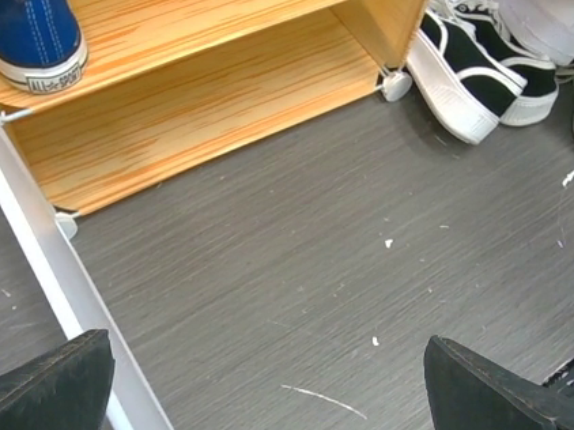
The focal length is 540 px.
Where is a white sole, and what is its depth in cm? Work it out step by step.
Pixel: (460, 113)
Edge pixels: (409, 52), (485, 138)
Size in the image = √((485 - 409)² + (138 - 52)²) = 115 px
True size ≈ 12.3 cm
Depth = focal length · true size / size in the image = 540 · 12.3 / 115 = 57.8 cm
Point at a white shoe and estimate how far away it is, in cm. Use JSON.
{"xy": [554, 0], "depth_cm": 53.6}
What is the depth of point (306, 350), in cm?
48.5
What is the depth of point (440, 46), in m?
0.55
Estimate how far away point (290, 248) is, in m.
0.53
